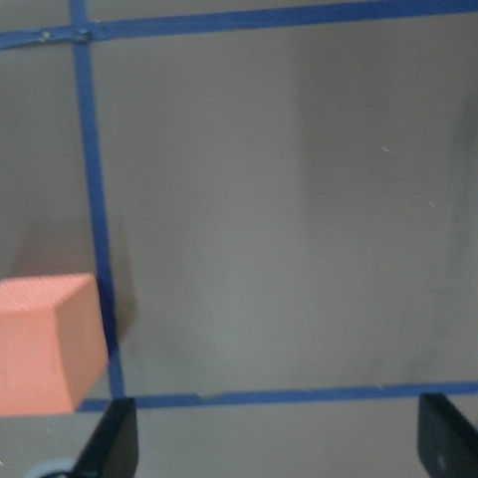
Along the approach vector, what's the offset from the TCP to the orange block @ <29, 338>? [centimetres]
7.7 cm
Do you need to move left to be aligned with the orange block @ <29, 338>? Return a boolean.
true
